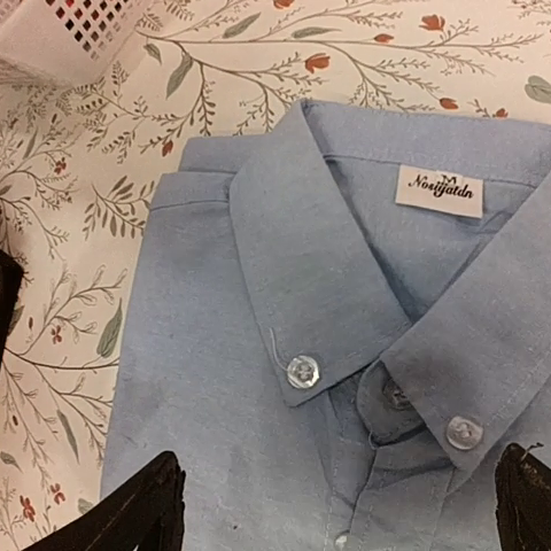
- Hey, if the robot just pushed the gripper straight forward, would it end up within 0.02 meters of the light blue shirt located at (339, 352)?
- yes
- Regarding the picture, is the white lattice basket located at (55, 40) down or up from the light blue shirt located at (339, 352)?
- up
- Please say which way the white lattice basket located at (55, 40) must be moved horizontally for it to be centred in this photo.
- right
